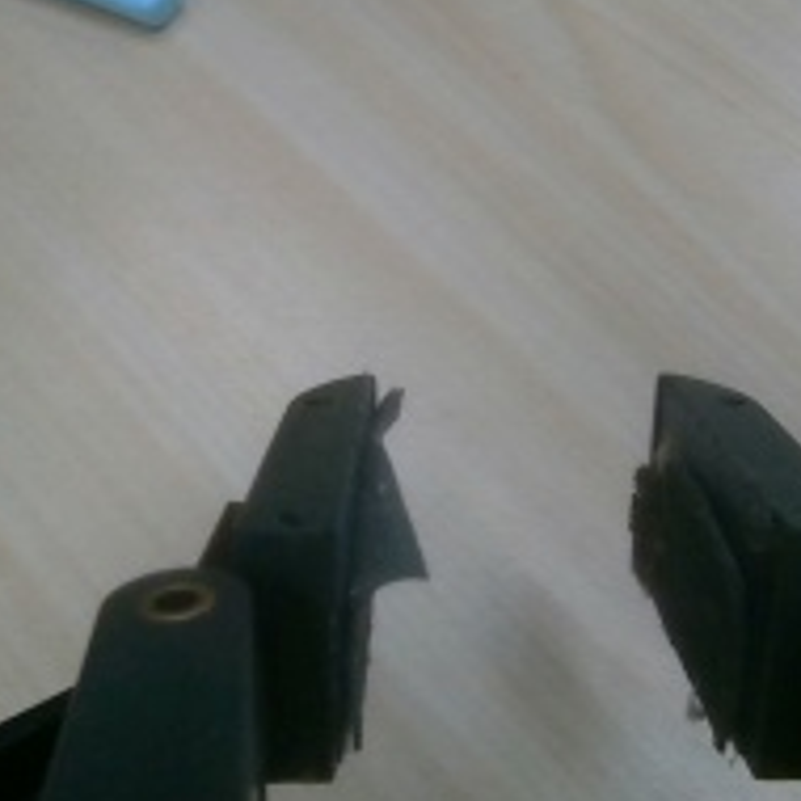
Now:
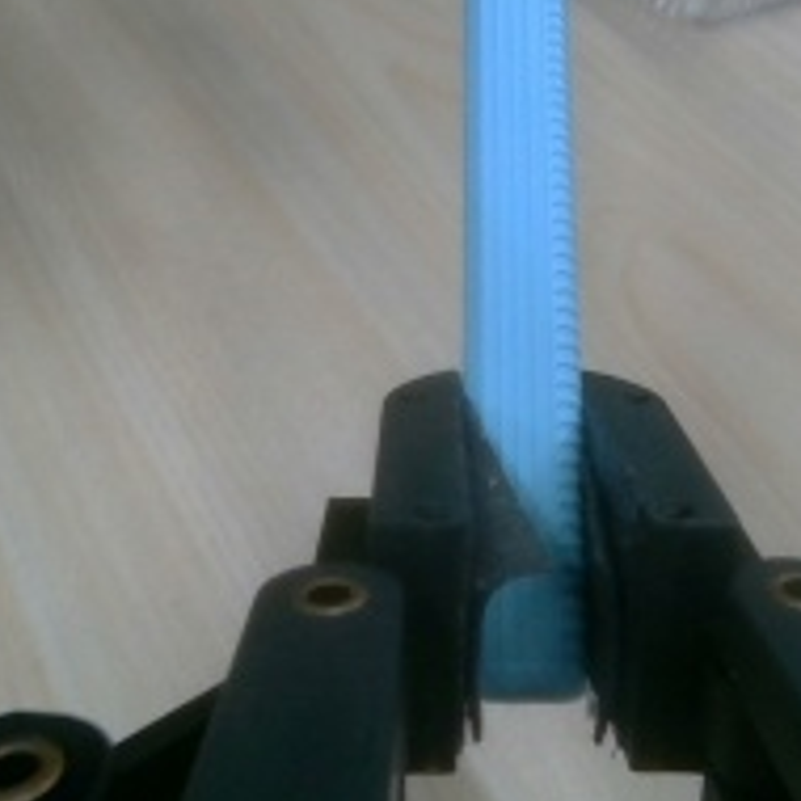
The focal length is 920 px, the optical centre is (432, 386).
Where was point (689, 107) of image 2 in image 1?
out of view
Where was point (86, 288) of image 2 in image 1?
out of view
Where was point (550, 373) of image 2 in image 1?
moved
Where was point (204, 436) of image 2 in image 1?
out of view
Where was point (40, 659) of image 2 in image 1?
out of view
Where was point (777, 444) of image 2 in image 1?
out of view
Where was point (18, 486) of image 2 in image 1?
out of view
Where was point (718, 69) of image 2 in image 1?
out of view
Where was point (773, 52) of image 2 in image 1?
out of view
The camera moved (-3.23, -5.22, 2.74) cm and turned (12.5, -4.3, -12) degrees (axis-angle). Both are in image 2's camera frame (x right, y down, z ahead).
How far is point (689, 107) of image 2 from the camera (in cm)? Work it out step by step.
Same point in image 1: out of view, so can't triangulate
Depth by eye ≈ 25.7 cm
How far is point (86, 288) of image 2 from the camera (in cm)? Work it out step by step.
Same point in image 1: out of view, so can't triangulate
Depth by eye ≈ 19.5 cm
